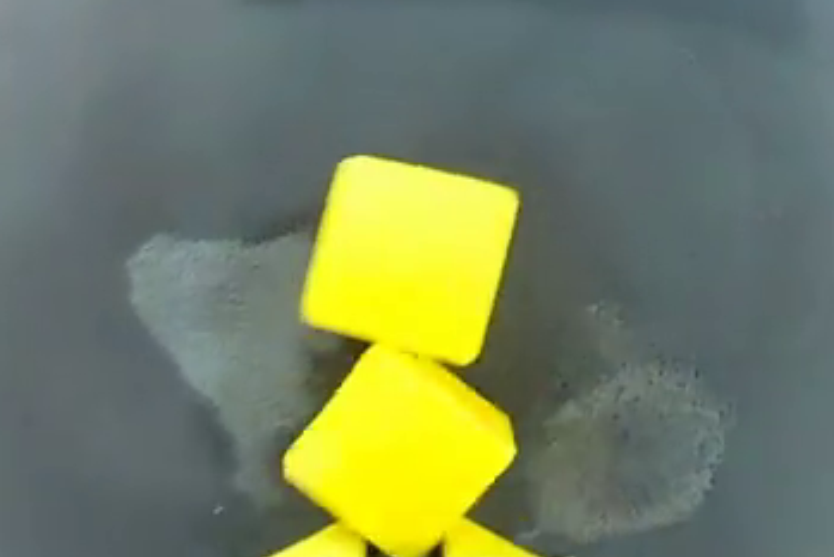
how wide would u say the yellow cube at pixel column 409, row 256 is
I need it in metres. Roughly is fine. Reply in plain English. -> The real-world width of the yellow cube at pixel column 409, row 256 is close to 0.03 meters.
